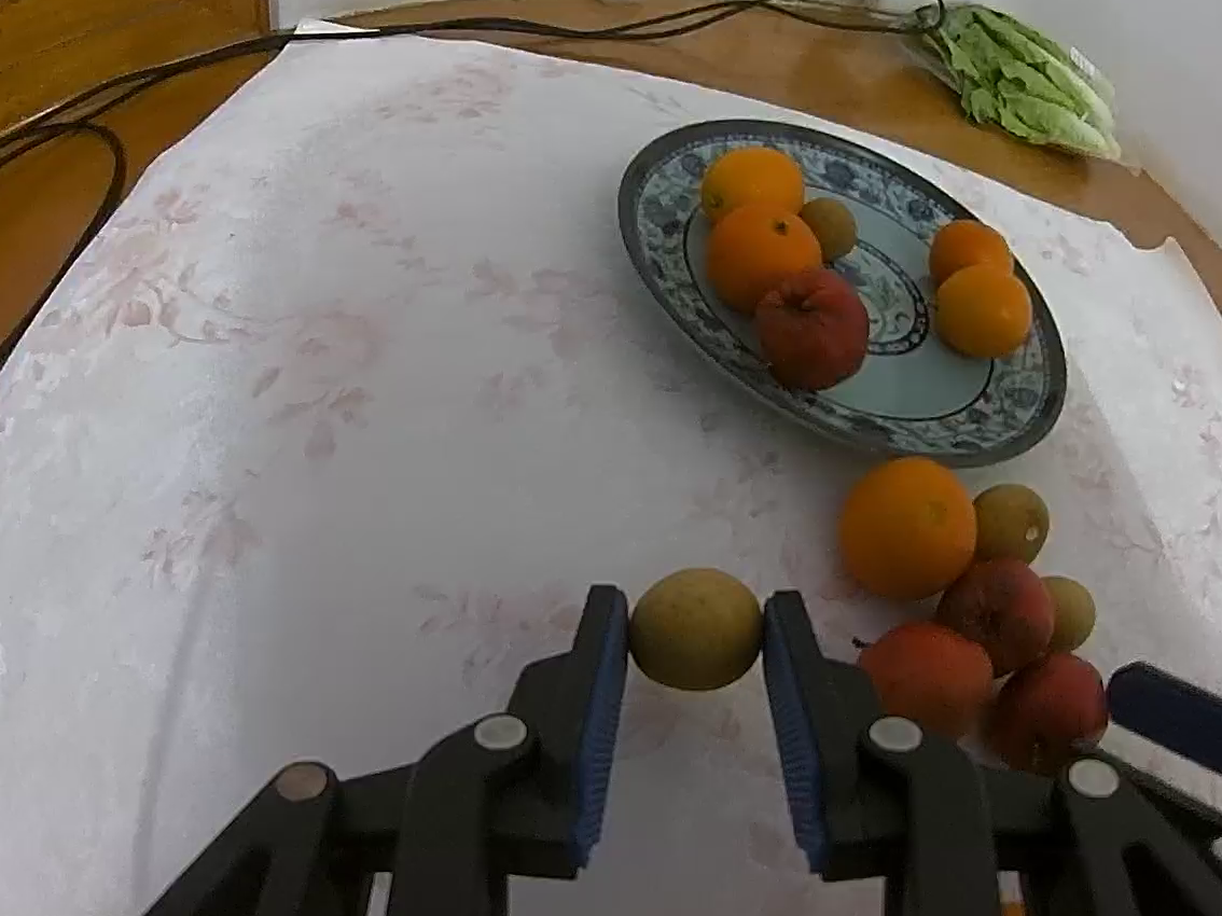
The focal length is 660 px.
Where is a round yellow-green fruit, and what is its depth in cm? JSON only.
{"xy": [698, 637], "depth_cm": 11.2}
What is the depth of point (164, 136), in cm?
20.9
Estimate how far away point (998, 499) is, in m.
0.169
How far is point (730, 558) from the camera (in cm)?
16.1
